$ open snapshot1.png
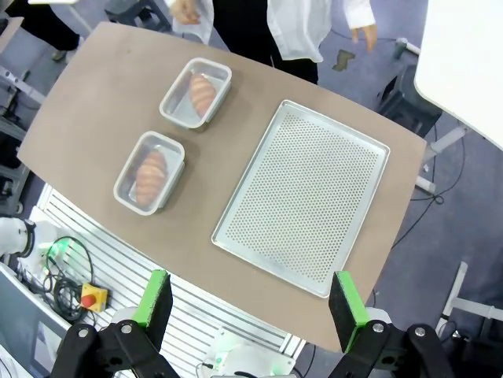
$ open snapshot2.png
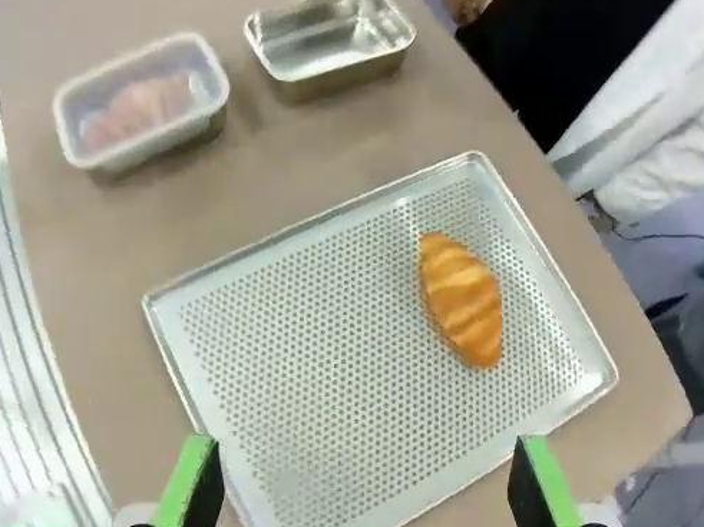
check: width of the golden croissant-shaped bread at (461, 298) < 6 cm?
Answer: No
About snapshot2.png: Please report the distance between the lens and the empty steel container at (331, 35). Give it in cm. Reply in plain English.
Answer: The distance between the lens and the empty steel container at (331, 35) is 61.6 cm.
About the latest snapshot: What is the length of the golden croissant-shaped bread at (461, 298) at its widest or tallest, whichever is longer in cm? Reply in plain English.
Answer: Measured end to end, the golden croissant-shaped bread at (461, 298) is approximately 11.7 cm.
